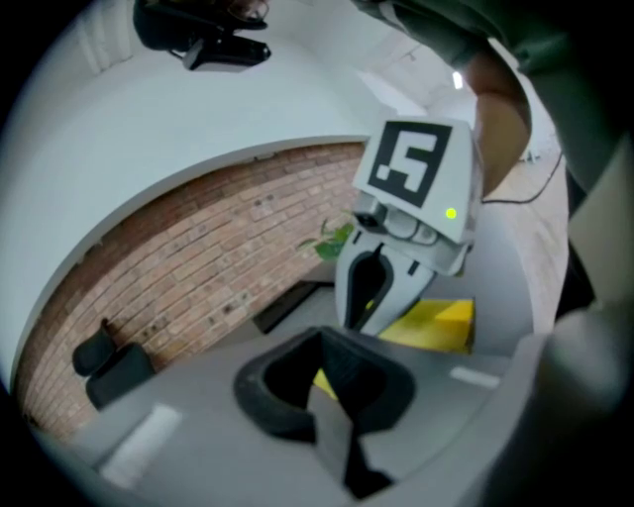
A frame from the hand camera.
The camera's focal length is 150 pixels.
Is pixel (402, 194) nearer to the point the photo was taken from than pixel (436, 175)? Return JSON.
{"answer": false}
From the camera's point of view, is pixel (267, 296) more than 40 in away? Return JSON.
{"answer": false}
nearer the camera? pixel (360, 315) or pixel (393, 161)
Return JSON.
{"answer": "pixel (393, 161)"}
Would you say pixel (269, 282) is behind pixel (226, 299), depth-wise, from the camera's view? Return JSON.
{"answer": true}
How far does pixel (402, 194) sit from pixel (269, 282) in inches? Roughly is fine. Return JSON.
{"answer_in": 25}
